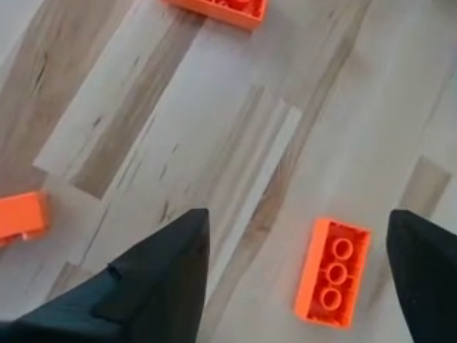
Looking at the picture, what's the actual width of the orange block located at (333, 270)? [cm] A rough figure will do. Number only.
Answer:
4
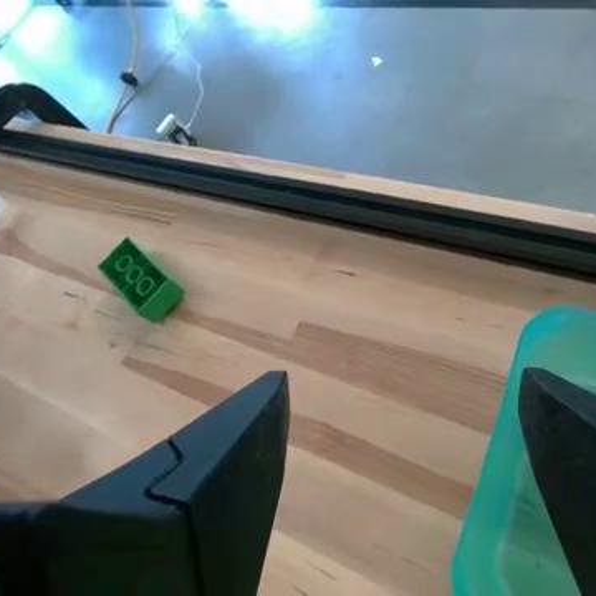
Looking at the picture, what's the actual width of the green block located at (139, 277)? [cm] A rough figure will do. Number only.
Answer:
3
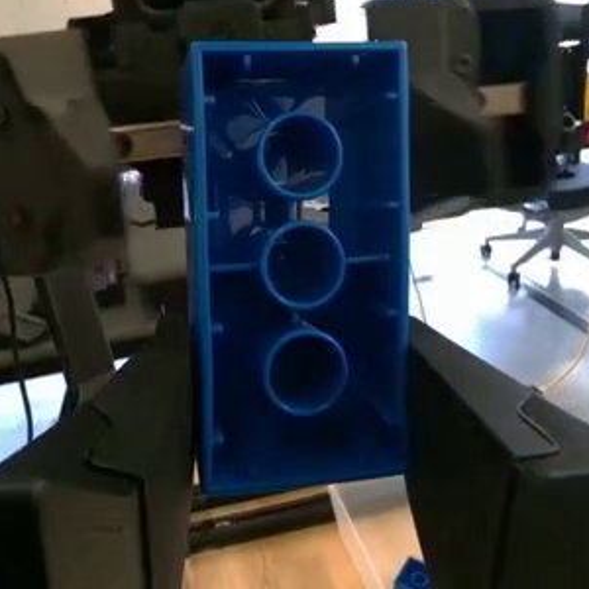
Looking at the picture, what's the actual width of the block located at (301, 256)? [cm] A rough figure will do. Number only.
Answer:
3
